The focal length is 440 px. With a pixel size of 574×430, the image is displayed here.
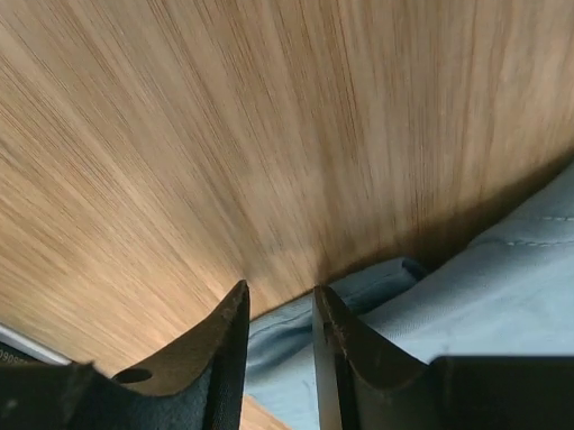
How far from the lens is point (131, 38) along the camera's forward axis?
0.269 ft

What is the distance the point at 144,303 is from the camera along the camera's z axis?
16.8cm

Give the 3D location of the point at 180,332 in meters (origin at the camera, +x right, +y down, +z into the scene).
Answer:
(-0.046, 0.051, 0.189)

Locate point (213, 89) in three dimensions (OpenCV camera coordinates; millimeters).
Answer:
(-15, -25, 90)

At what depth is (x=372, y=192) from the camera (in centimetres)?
11.4

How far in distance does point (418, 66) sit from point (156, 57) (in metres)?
0.050

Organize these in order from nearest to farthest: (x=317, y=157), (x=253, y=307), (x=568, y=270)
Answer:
(x=317, y=157) < (x=568, y=270) < (x=253, y=307)

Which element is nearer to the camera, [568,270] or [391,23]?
[391,23]

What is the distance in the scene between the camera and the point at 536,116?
3.69 inches

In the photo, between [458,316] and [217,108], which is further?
[458,316]

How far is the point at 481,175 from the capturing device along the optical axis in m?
0.108

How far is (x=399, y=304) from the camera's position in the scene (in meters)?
0.134

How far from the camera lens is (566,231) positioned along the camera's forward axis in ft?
0.329

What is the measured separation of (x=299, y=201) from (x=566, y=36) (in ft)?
0.220

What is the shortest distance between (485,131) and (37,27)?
9.1 cm

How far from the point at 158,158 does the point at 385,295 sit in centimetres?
8.3

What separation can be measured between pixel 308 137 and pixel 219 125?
0.065ft

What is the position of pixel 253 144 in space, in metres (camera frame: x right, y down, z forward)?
(-0.008, -0.016, 0.102)

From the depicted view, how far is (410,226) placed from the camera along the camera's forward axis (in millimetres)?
126

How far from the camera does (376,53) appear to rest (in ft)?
0.273

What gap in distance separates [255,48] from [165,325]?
134 millimetres

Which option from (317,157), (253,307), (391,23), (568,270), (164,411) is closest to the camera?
(164,411)

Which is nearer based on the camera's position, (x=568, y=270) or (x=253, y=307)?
(x=568, y=270)
